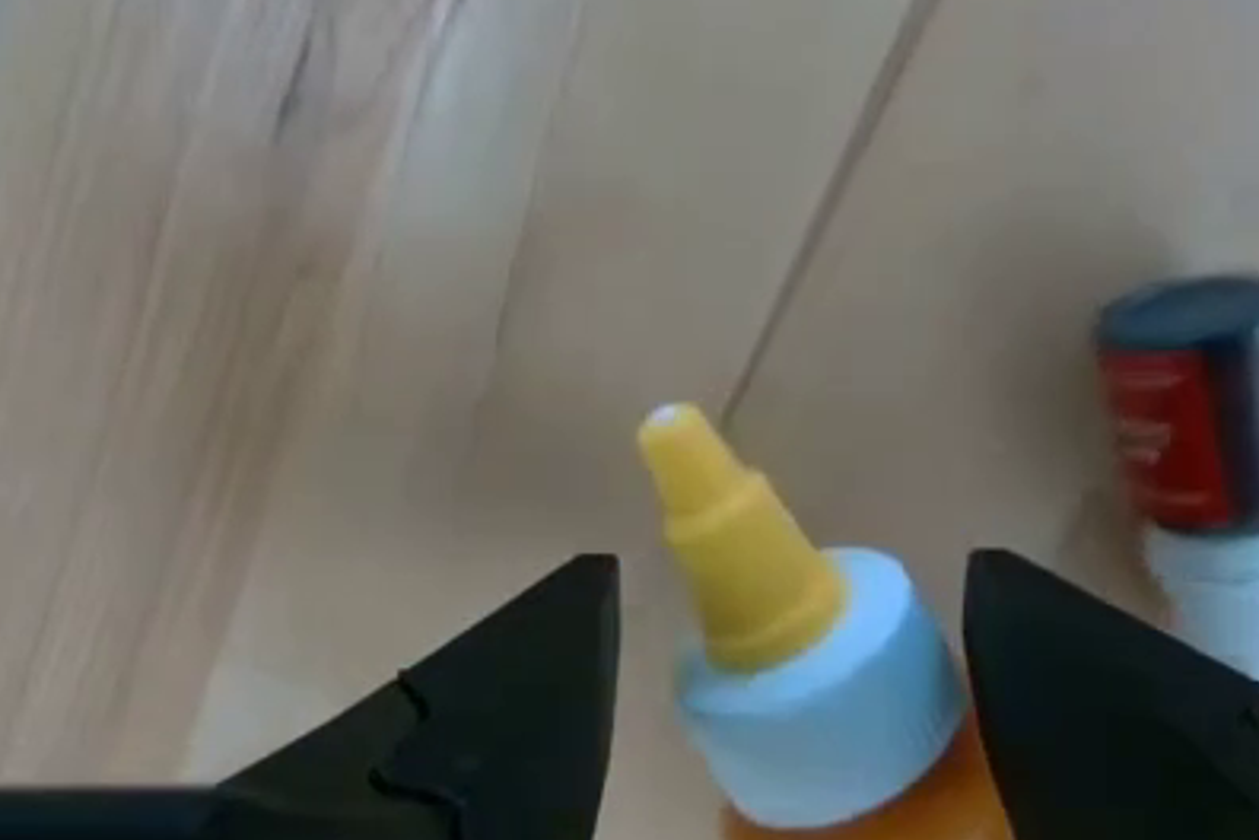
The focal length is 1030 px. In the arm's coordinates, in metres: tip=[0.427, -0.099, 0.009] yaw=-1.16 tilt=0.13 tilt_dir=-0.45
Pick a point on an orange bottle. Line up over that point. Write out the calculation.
Orange bottle: at (844, 749)
Spot straight below the gripper: (801, 603)
Gap right in the picture ≈ 0.002 m
Gap up in the picture ≈ -0.010 m
Picture right, in the arm's axes = (cos(yaw), sin(yaw)) = (cos(-1.16), sin(-1.16)) = (0.399, -0.917)
Picture up, in the arm's axes = (-sin(yaw), cos(yaw)) = (0.917, 0.399)
Move = gap right × picture right + gap up × picture up = 0.002 × (0.399, -0.917) + (-0.010) × (0.917, 0.399) = (-0.008, -0.006) m
Goal = tip + move = (0.427, -0.099) + (-0.008, -0.006) = (0.419, -0.105) m
Distance to move = √((-0.008)² + (-0.006)²) = 0.010 m
Lined up to begin with (within 0.02 m)? 0.010 < 0.02, so yes
